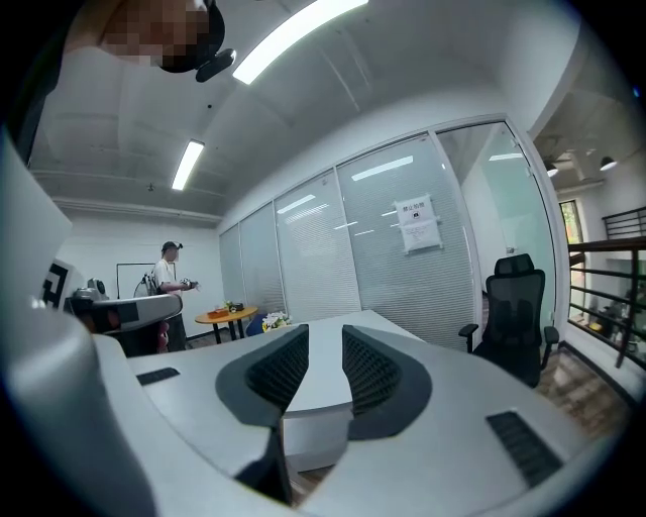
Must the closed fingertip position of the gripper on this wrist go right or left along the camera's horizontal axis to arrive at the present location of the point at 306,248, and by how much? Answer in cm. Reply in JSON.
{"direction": "left", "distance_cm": 22.7}

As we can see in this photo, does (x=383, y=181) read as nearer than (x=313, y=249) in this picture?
Yes

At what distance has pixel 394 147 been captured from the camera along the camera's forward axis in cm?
131.7

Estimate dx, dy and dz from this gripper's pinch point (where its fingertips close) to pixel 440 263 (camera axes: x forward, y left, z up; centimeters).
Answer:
(104.5, -103.0, -1.5)

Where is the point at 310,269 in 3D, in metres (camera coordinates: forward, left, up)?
(1.955, 0.178, -0.178)

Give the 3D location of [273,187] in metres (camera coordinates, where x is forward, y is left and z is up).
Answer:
(2.373, 0.860, 1.146)

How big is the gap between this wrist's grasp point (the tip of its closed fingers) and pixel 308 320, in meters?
2.08

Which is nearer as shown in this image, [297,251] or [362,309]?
[362,309]

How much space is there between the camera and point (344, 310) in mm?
1689

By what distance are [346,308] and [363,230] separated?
0.89m

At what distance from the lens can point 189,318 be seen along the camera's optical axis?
288.8cm

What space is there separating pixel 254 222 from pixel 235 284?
1.57 m

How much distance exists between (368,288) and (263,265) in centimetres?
181.6

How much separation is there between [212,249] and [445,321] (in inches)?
195.29

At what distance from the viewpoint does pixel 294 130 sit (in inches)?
82.87

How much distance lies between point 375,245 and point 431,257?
21.02 inches

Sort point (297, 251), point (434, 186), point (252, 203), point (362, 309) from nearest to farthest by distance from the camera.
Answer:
point (434, 186) < point (362, 309) < point (297, 251) < point (252, 203)

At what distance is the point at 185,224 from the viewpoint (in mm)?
3115

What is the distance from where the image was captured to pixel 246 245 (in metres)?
2.86

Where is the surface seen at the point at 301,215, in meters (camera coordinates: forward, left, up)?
(2.030, 0.312, 0.543)

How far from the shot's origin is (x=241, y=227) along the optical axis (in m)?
2.96

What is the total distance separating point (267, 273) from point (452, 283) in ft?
8.15

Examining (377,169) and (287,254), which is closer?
(377,169)

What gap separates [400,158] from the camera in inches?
50.99

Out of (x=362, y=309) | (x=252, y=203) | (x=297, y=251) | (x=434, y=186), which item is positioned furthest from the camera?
(x=252, y=203)

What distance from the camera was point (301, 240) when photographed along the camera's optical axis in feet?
6.67

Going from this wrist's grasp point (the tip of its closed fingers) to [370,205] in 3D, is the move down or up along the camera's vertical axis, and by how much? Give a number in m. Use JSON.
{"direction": "up", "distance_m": 0.568}
